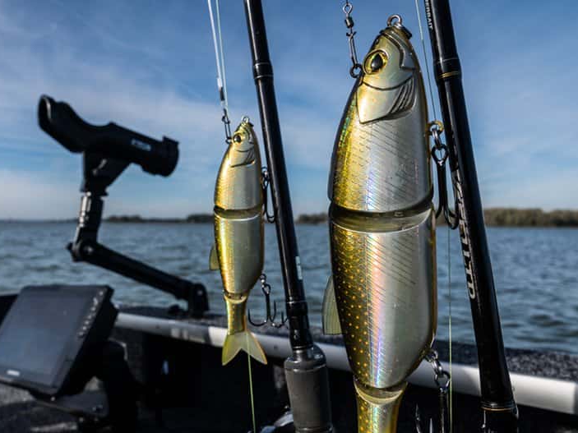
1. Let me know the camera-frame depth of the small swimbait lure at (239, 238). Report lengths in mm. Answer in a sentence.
The camera is 365 millimeters from the small swimbait lure at (239, 238).
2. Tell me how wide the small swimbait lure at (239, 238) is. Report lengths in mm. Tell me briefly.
25 millimeters or so.
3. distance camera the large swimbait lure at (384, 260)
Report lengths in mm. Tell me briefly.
270 millimeters.
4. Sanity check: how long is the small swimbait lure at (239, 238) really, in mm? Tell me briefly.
Probably 134 millimeters.
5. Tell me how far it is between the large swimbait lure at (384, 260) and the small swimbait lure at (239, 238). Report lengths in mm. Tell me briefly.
Just about 113 millimeters.
